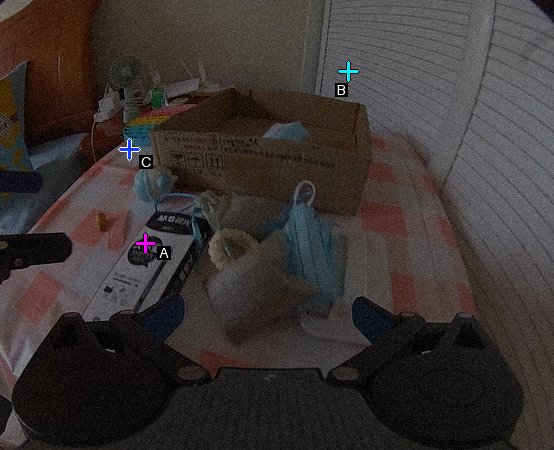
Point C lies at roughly 40.6 cm from the camera.
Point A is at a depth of 22.1 cm.
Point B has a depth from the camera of 70.6 cm.
